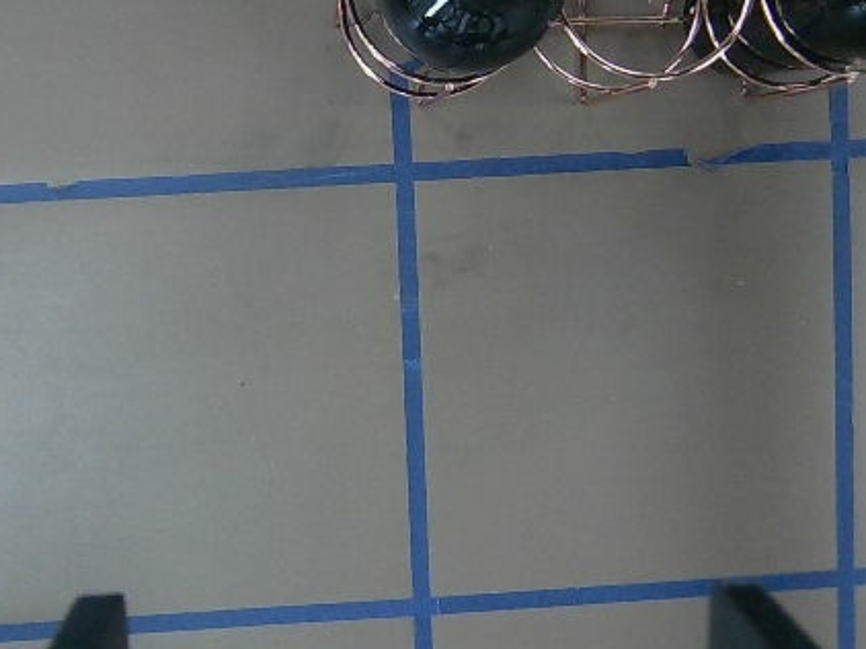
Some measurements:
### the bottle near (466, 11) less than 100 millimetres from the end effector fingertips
no

